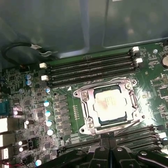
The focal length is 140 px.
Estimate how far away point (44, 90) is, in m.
0.215
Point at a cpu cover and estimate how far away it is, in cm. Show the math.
Pixel: (85, 107)
Edge pixels: (83, 111), (136, 100)
Apparent span = √((136 - 83)² + (111 - 100)²) = 54 px
Real span ≈ 8.4 cm
Depth = focal length · real span / apparent span = 140 · 8.4 / 54 = 21.8 cm
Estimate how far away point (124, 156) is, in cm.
9.9
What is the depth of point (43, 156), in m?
0.194
